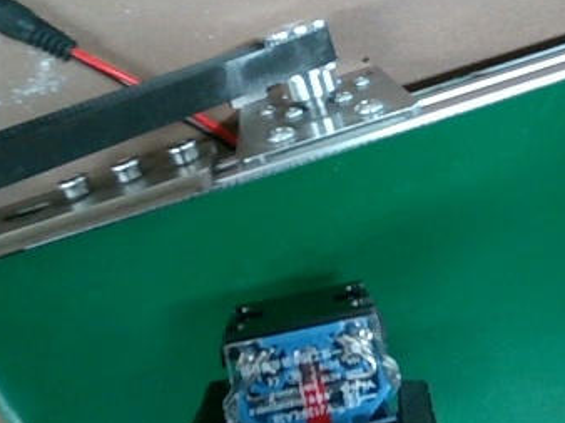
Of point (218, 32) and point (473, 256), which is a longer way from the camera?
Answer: Point (218, 32)
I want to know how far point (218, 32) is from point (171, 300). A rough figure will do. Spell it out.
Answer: Four inches
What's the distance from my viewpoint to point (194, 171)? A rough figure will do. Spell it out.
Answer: Six inches
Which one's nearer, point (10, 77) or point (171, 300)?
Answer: Point (171, 300)
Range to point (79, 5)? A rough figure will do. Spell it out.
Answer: Eight inches
